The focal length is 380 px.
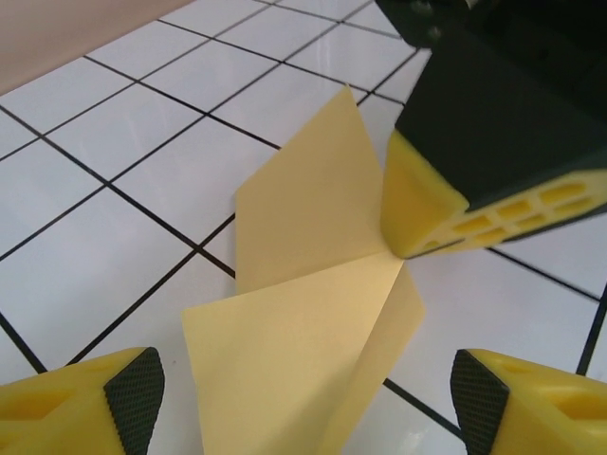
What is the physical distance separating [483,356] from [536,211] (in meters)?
0.049

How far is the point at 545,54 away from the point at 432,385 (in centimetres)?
14.0

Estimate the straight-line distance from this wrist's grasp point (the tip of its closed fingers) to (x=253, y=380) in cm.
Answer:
4.3

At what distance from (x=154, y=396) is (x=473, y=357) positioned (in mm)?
76

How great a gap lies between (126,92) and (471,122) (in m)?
0.341

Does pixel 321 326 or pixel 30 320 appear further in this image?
pixel 30 320

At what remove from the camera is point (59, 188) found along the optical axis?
0.896 ft

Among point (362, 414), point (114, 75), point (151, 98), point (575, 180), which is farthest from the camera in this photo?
point (114, 75)

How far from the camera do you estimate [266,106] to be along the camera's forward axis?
1.045ft

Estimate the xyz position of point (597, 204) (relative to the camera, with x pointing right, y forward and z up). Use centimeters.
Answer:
(8.7, 10.9, 0.7)

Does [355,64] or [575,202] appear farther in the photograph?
[355,64]

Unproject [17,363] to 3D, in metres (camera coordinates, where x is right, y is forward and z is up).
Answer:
(-0.147, 0.192, -0.069)

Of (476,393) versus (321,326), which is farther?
(321,326)

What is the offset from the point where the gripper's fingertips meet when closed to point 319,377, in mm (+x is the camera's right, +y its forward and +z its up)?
(4, 32, -16)

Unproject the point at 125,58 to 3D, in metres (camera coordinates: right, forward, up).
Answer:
(-0.185, 0.390, 0.180)

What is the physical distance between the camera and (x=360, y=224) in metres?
0.148

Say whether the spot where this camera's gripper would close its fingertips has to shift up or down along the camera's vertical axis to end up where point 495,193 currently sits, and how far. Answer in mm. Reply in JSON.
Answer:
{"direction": "up", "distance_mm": 43}

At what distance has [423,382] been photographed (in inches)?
6.80

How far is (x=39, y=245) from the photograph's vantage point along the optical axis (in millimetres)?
240

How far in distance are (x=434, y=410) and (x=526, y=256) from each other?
10.4cm

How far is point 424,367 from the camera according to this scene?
0.177 m

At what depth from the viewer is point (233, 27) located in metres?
0.420

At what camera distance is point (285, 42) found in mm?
388

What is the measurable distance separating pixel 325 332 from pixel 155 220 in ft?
0.532

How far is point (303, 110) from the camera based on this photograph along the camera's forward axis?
31.1 cm

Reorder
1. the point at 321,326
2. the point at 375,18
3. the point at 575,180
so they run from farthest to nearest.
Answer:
the point at 375,18
the point at 321,326
the point at 575,180

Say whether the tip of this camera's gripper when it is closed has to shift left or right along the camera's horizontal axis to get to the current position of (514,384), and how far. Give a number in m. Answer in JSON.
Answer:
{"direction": "right", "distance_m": 0.039}
